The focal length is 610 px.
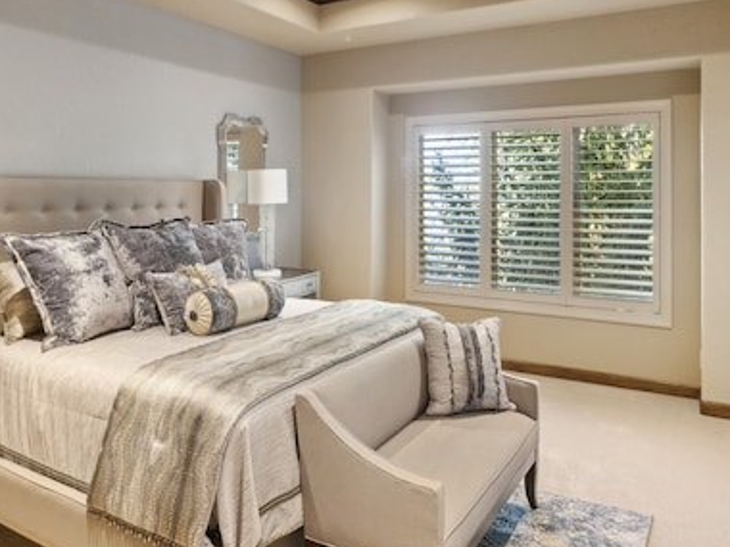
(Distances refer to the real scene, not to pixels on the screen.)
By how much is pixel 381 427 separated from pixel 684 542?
55.5 inches

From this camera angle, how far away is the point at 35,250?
9.07 feet

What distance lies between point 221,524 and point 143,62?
3.04 meters

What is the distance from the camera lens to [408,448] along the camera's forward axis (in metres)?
2.49

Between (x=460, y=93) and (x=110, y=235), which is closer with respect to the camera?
(x=110, y=235)

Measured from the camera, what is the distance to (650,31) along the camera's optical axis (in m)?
3.97

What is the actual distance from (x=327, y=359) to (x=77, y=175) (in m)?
2.11

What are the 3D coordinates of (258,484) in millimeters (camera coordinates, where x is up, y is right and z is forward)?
(-644, -333, 1993)

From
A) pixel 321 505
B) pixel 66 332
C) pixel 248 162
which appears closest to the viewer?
pixel 321 505

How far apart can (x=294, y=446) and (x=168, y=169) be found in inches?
103

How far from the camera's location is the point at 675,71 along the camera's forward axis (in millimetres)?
4288

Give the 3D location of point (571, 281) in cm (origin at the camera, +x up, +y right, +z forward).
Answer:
(-4, 161, 484)

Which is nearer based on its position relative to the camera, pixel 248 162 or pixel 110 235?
pixel 110 235

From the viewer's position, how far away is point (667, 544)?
2.74m

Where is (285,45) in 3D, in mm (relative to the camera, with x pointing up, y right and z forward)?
(1909, -666, 4915)

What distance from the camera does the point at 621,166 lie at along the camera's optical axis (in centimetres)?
456

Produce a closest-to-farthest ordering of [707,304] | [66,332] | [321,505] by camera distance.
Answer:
[321,505]
[66,332]
[707,304]

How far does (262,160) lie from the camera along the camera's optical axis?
4953 mm

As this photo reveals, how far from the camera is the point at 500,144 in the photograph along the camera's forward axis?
5.00 metres

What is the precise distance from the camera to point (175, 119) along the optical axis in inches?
163

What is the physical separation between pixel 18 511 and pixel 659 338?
4.10m

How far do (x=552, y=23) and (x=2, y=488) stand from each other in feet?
13.9
